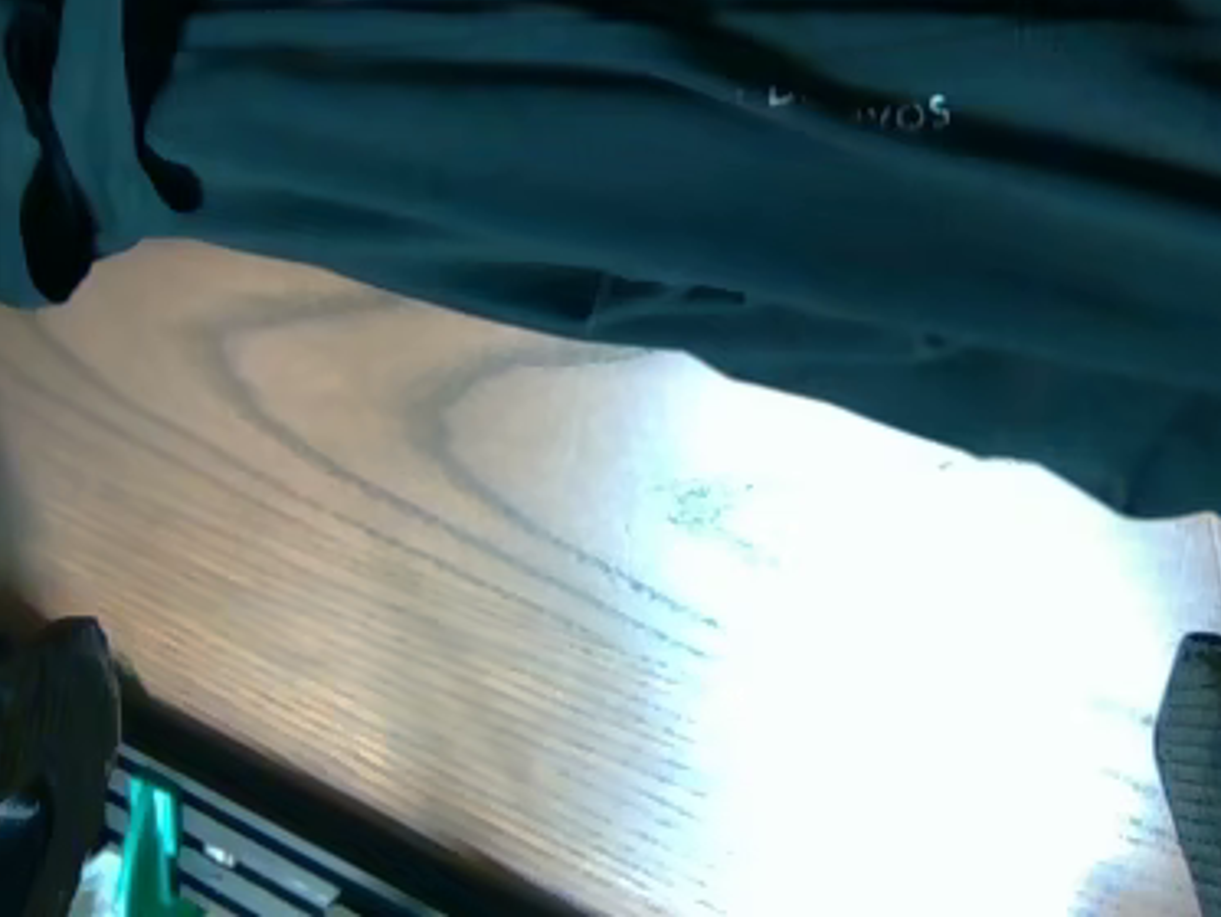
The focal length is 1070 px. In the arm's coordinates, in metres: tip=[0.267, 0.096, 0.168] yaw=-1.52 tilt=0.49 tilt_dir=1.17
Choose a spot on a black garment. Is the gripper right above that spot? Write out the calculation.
Black garment: at (1058, 112)
Where the gripper would land: (957, 339)
Gap right in the picture ~ 0.017 m
Gap up in the picture ~ 0.049 m
Picture right, in the arm's axes = (cos(yaw), sin(yaw)) = (cos(-1.52), sin(-1.52)) = (0.051, -0.999)
Picture up, in the arm's axes = (-sin(yaw), cos(yaw)) = (0.999, 0.051)
Move = gap right * picture right + gap up * picture up = 0.017 * (0.051, -0.999) + 0.049 * (0.999, 0.051) = (0.050, -0.014) m
Goal = tip + move = (0.267, 0.096) + (0.050, -0.014) = (0.317, 0.082) m
Distance to move = sqrt(0.050**2 + (-0.014)**2) = 0.052 m
Lined up (within 0.02 m)? 0.052 >= 0.02, so no
